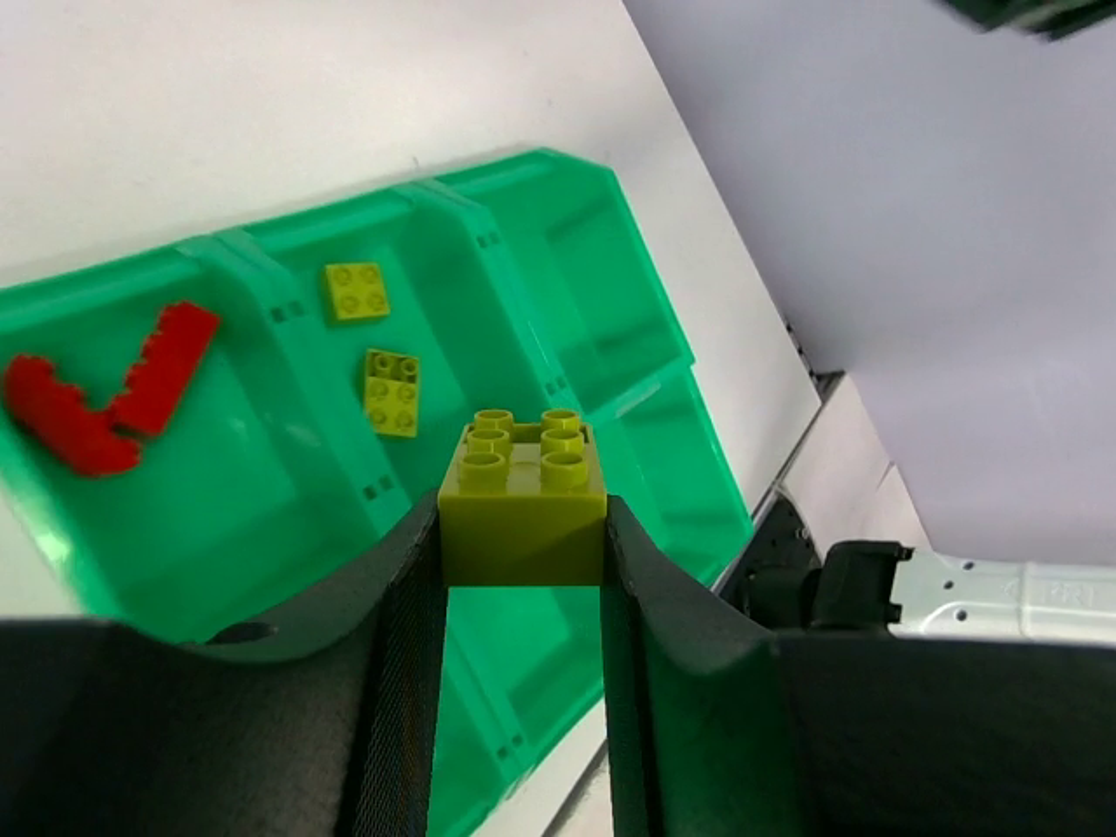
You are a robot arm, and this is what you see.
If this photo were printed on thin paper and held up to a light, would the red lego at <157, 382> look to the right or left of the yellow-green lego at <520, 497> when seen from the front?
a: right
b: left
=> b
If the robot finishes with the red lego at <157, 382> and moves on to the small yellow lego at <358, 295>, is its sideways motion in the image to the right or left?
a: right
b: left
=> a
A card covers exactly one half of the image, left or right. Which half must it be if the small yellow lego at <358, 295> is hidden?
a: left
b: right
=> a
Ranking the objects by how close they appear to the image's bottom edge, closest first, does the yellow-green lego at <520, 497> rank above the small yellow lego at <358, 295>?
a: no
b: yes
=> b
